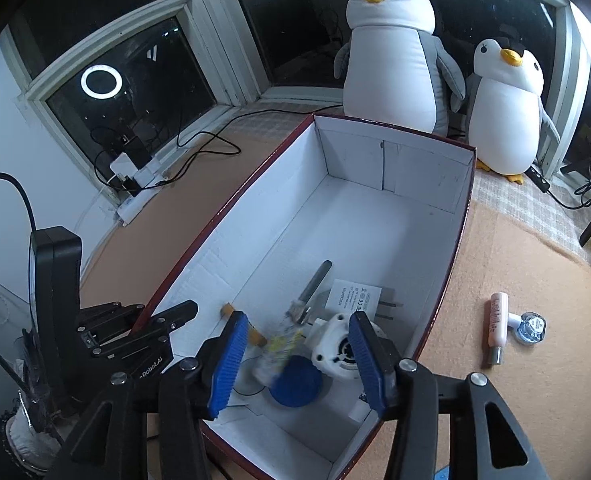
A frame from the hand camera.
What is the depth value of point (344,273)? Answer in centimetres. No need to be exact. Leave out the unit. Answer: 26
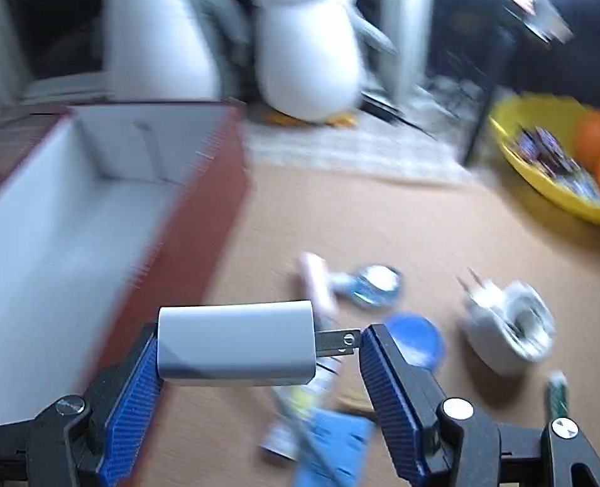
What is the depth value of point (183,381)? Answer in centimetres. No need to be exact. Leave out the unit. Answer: 11
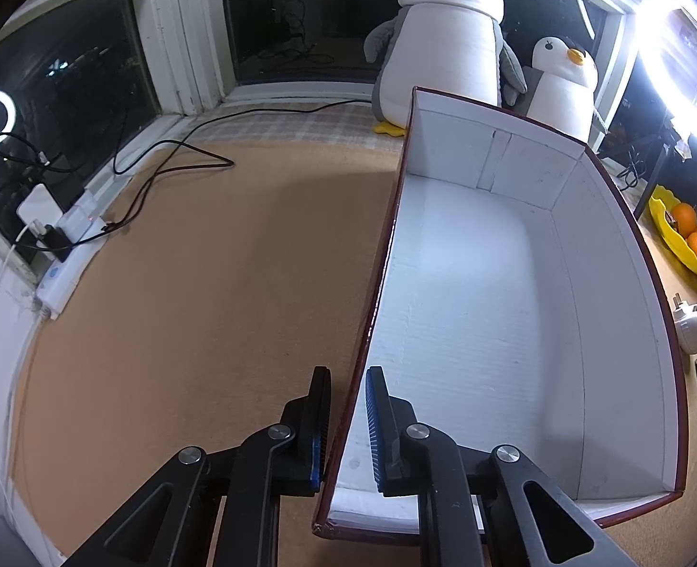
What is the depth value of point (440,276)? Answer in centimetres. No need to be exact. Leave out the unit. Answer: 23
